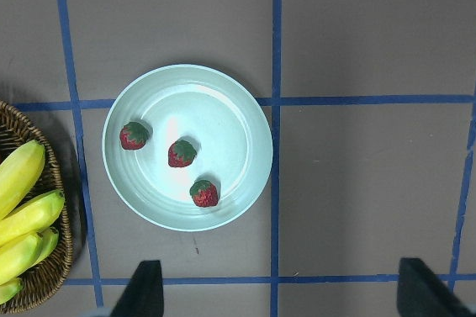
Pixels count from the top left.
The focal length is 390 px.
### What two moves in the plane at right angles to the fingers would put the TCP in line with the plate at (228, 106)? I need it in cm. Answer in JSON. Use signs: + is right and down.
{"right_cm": -4.5, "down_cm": -5.2}

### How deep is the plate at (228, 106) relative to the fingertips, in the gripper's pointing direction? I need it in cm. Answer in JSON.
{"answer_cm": 31.1}

